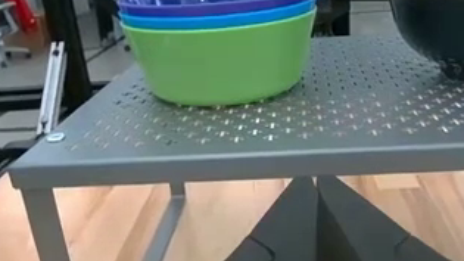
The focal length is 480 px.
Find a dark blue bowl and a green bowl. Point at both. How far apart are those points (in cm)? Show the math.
Dark blue bowl: at (152, 6), depth ≈ 24.3 cm
Green bowl: at (232, 65), depth ≈ 24.9 cm
Difference across the image ≈ 5.0 cm
Depth difference = 24.9 - 24.3 = 0.6 cm
Straight-line distance = √(difference across the image² + depth difference²) = √(5.0² + 0.6²) = 5.0 cm
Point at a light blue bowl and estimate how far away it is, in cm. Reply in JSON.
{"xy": [257, 16], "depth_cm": 24.1}
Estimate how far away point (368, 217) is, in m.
0.081
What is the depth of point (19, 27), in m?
4.696
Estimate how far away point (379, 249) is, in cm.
7.0
